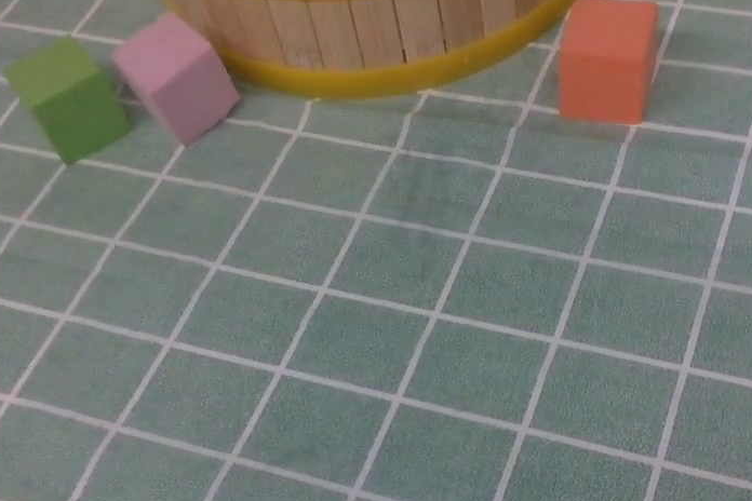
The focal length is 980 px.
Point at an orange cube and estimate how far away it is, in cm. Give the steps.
Location: (612, 25)
Edges: (560, 55), (653, 64)
Span in the image = √((653 − 560)² + (64 − 55)²) = 93 px
True span ≈ 3.9 cm
Distance = focal length × true span / span in the image = 980 × 3.9 / 93 = 41.1 cm
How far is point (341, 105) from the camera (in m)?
0.46
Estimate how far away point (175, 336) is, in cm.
39.5
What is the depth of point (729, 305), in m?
0.37
